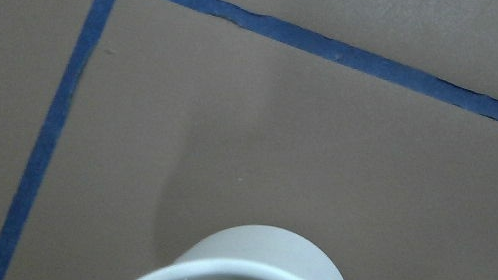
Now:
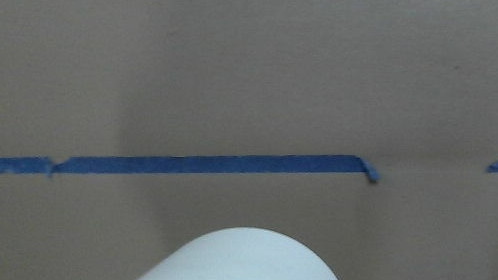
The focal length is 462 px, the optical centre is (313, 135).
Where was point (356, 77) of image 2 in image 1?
out of view
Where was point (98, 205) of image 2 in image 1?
out of view
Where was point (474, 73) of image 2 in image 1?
out of view
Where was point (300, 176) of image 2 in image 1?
out of view
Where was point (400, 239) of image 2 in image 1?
out of view
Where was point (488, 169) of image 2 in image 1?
out of view
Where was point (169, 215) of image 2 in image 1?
out of view
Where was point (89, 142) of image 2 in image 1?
out of view
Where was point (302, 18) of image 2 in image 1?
out of view
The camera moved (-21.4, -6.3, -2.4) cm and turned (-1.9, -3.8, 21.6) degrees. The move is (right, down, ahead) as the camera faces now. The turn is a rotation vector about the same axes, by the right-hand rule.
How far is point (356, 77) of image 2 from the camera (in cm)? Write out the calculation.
Match in image 1: out of view, so can't triangulate
Depth ≈ 25.2 cm
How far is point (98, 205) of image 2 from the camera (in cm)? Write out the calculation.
Match in image 1: out of view, so can't triangulate
Depth ≈ 26.5 cm
